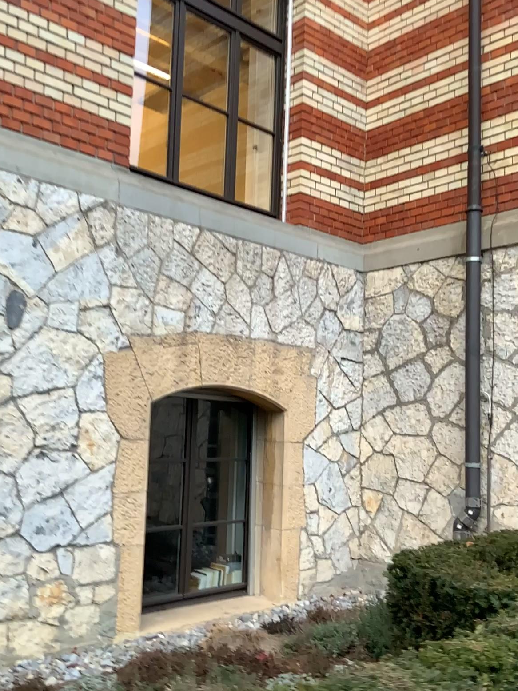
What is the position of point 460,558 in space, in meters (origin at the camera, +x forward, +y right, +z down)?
(3.24, 0.93, 0.98)

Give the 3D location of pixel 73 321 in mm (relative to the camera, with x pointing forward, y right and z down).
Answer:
(4455, -1167, -152)

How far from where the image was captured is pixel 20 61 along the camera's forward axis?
14.5 feet

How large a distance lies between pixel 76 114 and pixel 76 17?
0.67 meters

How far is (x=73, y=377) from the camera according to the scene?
14.5 ft

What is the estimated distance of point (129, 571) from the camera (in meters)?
4.59

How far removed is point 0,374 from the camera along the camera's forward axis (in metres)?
4.10

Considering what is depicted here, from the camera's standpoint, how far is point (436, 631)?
302 centimetres

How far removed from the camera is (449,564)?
306 cm

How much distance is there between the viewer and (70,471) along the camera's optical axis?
14.3ft

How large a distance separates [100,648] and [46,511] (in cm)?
91

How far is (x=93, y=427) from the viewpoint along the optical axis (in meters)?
4.51

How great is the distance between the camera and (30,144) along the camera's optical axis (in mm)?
4396

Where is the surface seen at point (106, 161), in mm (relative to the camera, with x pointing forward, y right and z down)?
(4784, -1024, -1238)
